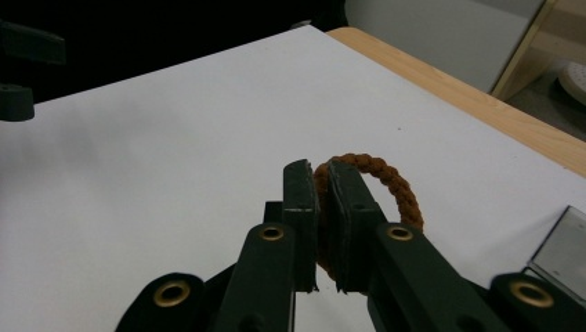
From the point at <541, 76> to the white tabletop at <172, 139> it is 199.6 cm.
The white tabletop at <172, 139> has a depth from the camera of 31.5 cm.
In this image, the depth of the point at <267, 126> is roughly 33.1 cm.
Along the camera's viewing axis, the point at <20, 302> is 20.2 cm out.
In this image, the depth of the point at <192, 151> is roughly 30.2 cm.
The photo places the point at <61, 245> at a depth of 23.0 cm.
